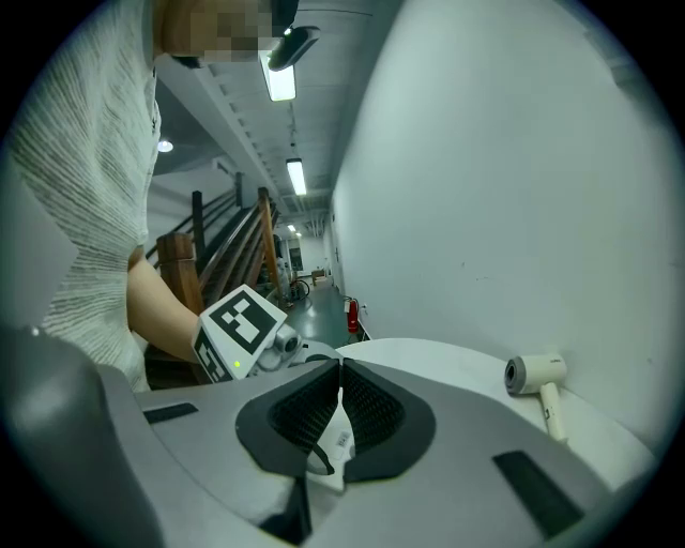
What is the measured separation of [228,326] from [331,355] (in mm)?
135

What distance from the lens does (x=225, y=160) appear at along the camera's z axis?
2237 millimetres

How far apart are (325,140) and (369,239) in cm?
156.1

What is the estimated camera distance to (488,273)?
1.108 ft

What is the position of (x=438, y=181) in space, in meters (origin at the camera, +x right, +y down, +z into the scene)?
(0.327, -0.323, 0.462)

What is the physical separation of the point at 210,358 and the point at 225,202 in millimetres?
4009

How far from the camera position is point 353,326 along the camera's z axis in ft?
6.600

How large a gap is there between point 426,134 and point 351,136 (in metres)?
1.175

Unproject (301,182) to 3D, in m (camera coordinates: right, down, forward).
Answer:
(-0.642, -1.411, 2.216)

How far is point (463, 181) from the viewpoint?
1.181ft

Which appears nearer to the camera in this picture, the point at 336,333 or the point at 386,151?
the point at 386,151

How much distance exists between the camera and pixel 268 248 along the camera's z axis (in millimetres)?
2431

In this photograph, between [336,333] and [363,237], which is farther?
[336,333]

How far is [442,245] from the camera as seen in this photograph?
0.509 meters

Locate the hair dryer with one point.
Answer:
(539, 378)

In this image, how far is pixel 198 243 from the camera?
6.824 ft

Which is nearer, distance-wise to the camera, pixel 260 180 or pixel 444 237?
pixel 444 237

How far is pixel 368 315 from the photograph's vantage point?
1609 mm
